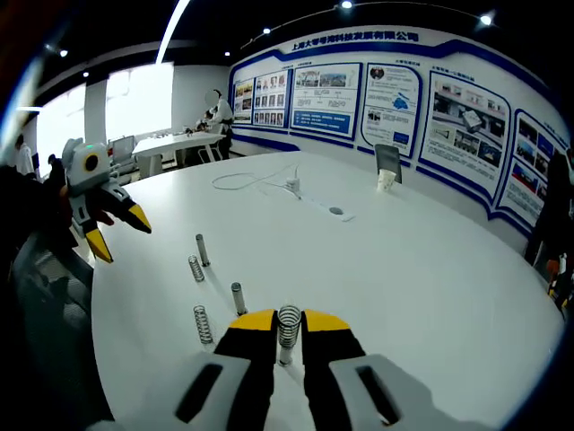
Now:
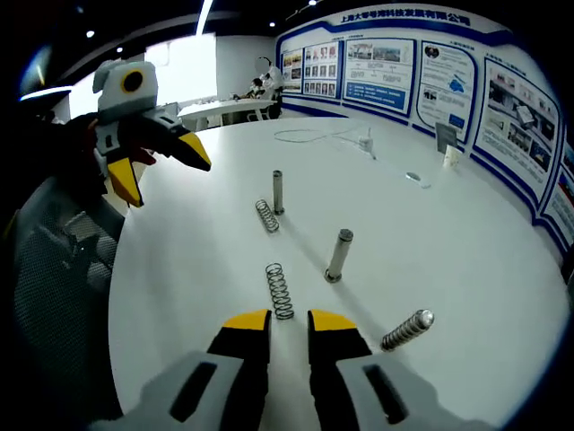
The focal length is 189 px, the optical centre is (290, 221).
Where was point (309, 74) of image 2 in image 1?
[259, 105]
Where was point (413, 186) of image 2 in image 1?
[336, 220]
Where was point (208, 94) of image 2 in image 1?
[163, 127]
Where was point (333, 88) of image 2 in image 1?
[281, 117]
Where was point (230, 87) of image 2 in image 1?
[184, 118]
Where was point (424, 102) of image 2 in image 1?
[368, 124]
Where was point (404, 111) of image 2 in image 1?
[349, 135]
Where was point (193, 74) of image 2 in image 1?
[149, 105]
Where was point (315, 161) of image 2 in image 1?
[242, 210]
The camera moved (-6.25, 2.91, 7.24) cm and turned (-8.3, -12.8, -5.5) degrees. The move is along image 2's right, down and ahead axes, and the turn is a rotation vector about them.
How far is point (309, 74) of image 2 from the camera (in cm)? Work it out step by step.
Same point in image 1: (259, 105)
Lens distortion: too large to triangulate
Depth ≈ 281.7 cm
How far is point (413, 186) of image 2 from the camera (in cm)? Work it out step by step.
Same point in image 1: (336, 220)
Lens distortion: too large to triangulate
Depth ≈ 33.8 cm
